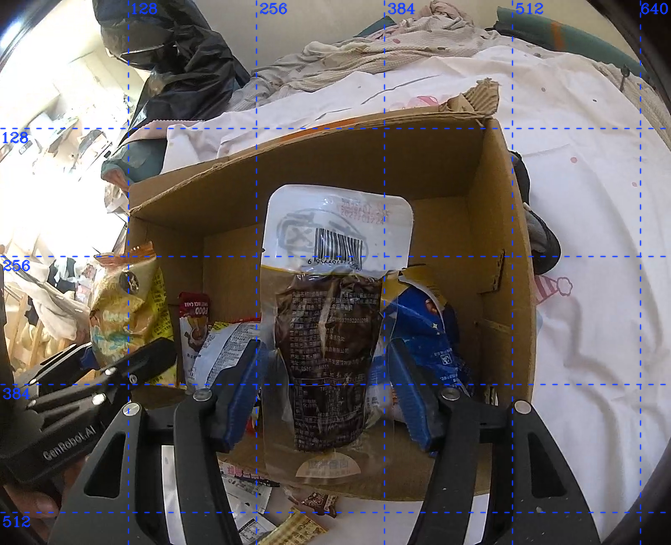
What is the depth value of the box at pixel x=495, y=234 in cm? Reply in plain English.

It's roughly 11.6 cm from the lens.

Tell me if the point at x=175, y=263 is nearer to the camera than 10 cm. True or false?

false

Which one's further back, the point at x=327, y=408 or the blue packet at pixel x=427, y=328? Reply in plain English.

The blue packet at pixel x=427, y=328 is the farther one.

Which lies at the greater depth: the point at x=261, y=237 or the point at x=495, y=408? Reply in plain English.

The farther one is the point at x=261, y=237.

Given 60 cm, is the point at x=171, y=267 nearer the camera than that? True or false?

true

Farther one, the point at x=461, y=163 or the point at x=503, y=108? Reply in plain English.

I'd go with the point at x=503, y=108.

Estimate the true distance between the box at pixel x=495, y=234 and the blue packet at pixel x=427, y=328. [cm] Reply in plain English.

I get 6.3 cm.

